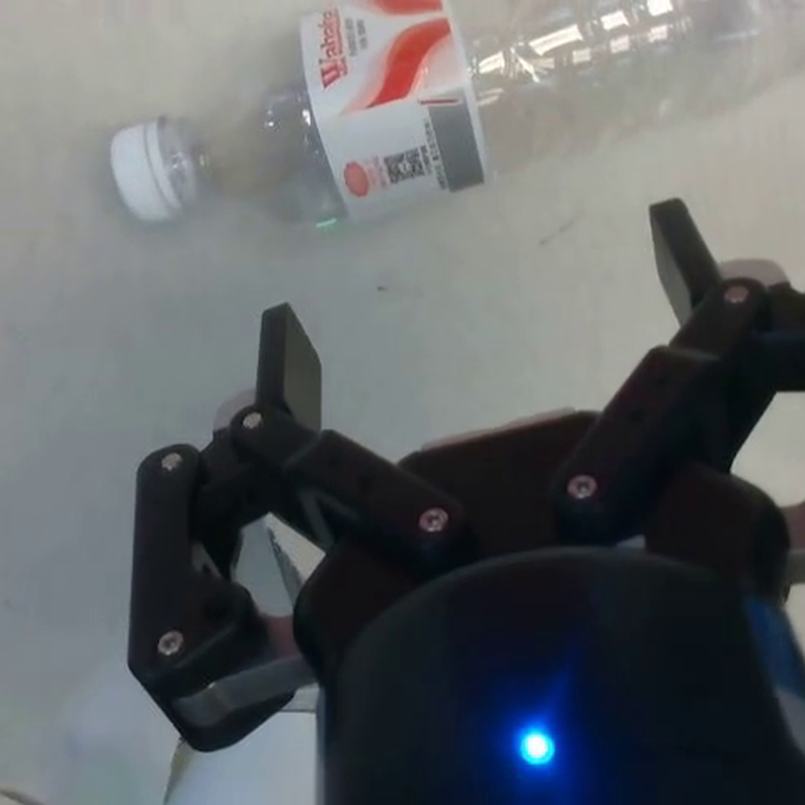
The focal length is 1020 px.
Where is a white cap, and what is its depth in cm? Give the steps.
Location: (143, 176)
Endpoints: (139, 126), (170, 218)
Size in the image = √((170 − 139)² + (218 − 126)²) = 97 px
Physical size ≈ 3.1 cm
Distance = focal length × physical size / size in the image = 1020 × 3.1 / 97 = 32.6 cm
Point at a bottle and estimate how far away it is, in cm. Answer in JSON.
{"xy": [398, 101], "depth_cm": 30.8}
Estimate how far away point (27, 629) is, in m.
0.536
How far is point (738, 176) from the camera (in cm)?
40.6
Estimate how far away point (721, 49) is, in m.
0.305
